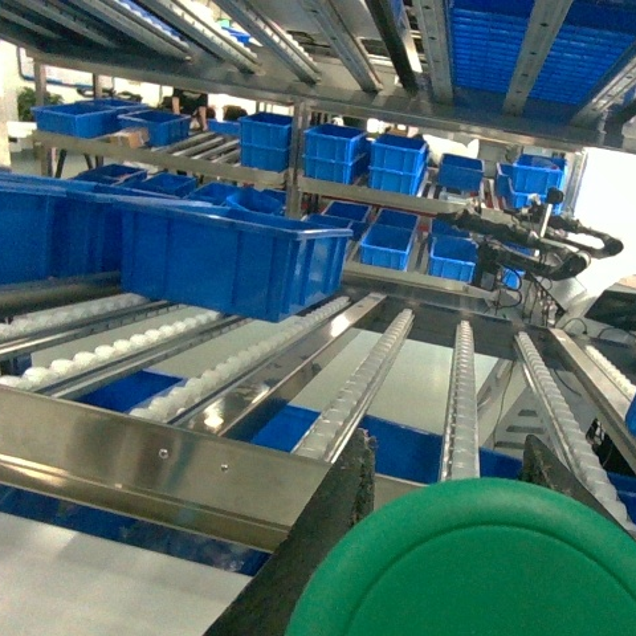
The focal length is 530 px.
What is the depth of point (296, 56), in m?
1.06
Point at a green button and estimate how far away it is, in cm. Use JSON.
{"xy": [492, 563], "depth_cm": 6.1}
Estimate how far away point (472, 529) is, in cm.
6.4
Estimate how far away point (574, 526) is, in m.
0.07
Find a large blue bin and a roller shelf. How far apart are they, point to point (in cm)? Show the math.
Large blue bin: pixel (228, 259), depth ≈ 90.0 cm
Roller shelf: pixel (361, 384), depth ≈ 71.1 cm
Offset in the image plane ≈ 30.7 cm
Depth offset = 90.0 − 71.1 = 18.9 cm
Distance = √(offset in the image plane² + depth offset²) = √(30.7² + 18.9²) = 36.1 cm
